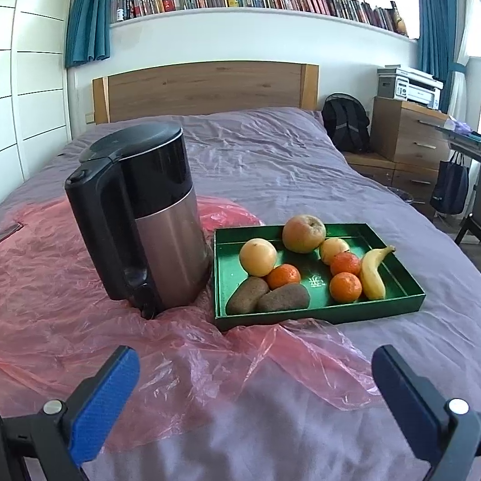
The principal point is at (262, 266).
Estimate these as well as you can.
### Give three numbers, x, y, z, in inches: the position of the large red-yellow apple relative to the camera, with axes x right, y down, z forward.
[3.1, -2.1, 17.5]

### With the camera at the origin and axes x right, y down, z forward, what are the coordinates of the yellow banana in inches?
[7.0, 0.2, 15.4]

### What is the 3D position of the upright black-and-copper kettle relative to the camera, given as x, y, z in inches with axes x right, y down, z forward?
[-4.7, -1.8, 11.4]

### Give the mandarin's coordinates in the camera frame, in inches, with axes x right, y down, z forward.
[1.6, 0.6, 14.4]

